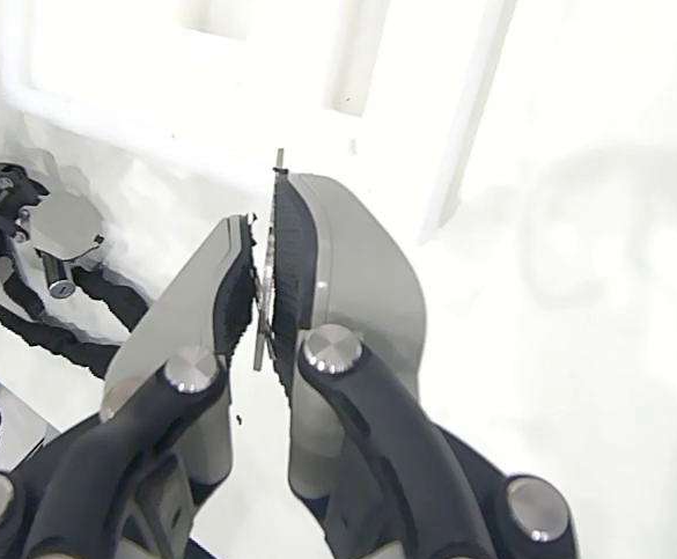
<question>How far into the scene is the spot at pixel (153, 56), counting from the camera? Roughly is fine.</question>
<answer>Approximately 30 centimetres.</answer>
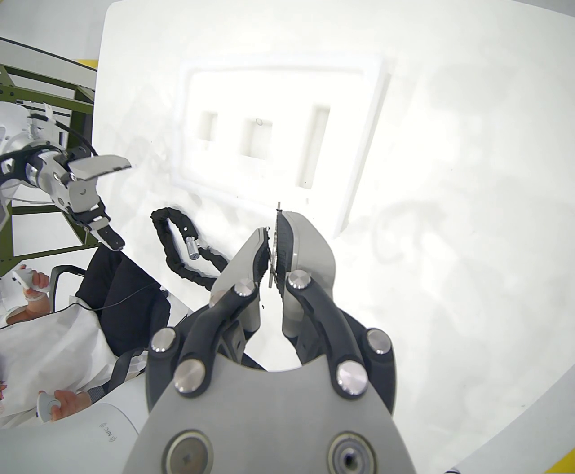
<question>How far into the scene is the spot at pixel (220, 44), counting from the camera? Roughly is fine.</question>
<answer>Approximately 33 centimetres.</answer>
